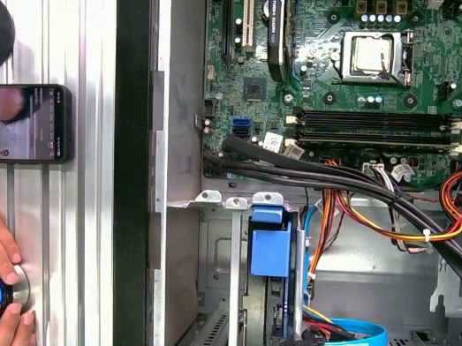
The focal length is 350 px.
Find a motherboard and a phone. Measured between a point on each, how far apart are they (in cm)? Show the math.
Motherboard: pixel (352, 83), depth ≈ 32.4 cm
Phone: pixel (31, 114), depth ≈ 35.0 cm
Difference across the image ≈ 32.0 cm
Depth difference = 35.0 − 32.4 = 2.6 cm
Straight-line distance = √(difference across the image² + depth difference²) = √(32.0² + 2.6²) = 32.1 cm
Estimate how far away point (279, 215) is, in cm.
19.4
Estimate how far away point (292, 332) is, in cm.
21.1
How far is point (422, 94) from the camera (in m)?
0.323
